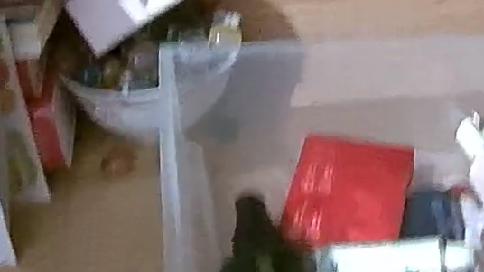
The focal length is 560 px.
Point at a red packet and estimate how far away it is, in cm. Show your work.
Location: (347, 191)
Edges: (289, 188), (404, 204)
Size in pixels = √((404 - 289)² + (204 - 188)²) = 116 px
Physical size ≈ 5.4 cm
Depth = focal length · physical size / size in pixels = 560 · 5.4 / 116 = 26.1 cm
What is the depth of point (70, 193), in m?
0.286
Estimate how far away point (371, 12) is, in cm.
39.4
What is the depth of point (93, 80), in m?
0.271
